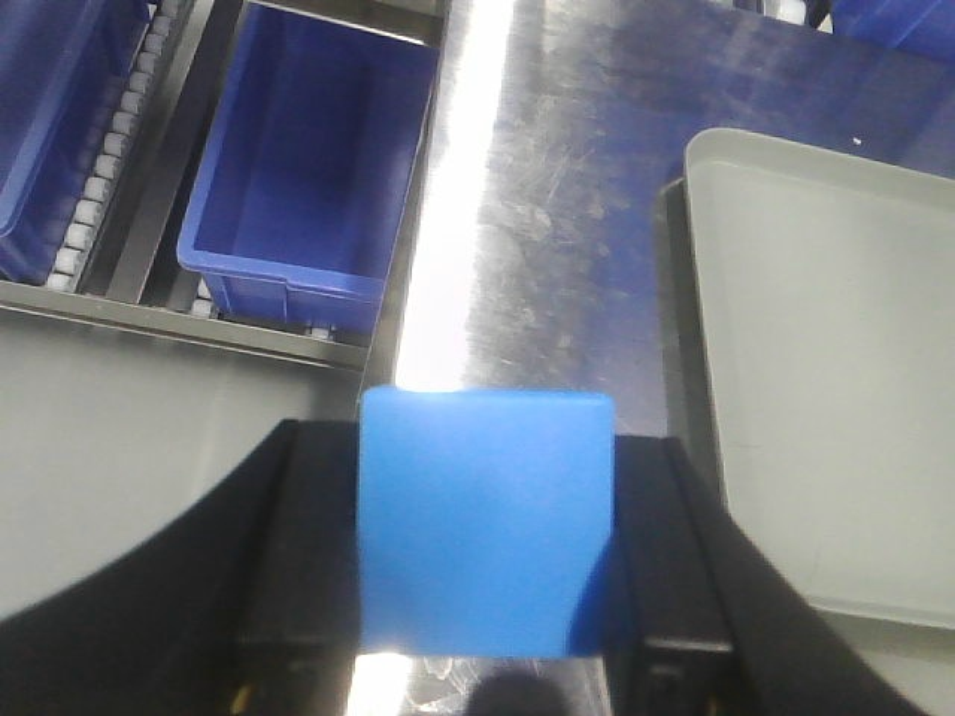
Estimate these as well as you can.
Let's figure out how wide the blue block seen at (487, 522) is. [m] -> The blue block seen at (487, 522): about 0.034 m.
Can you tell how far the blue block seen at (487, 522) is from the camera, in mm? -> Estimated at 97 mm.
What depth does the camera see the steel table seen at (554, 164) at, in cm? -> The camera is 37.8 cm from the steel table seen at (554, 164).
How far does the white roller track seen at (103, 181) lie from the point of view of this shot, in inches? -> The depth is 37.6 in.
